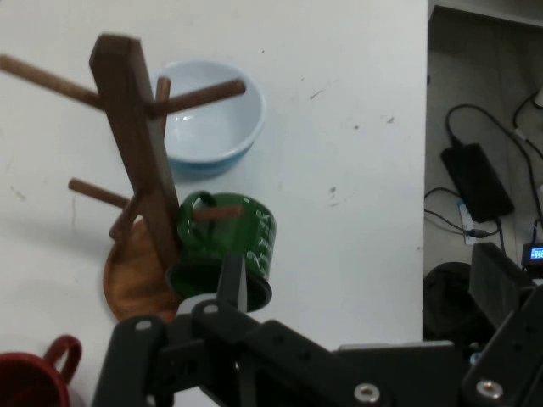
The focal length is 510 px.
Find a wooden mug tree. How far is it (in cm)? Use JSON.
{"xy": [146, 249], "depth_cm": 52.4}
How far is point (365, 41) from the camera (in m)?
0.734
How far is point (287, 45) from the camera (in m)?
0.720
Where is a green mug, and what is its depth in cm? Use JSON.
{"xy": [248, 235], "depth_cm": 42.9}
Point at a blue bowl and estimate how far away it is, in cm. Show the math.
Pixel: (208, 139)
Endpoints: (207, 61), (220, 173)
Size in pixels = √((220 - 207)² + (173 - 61)²) = 113 px
Actual size ≈ 13.5 cm
Distance = focal length × actual size / size in pixels = 510 × 13.5 / 113 = 60.9 cm
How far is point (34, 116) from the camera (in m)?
0.623
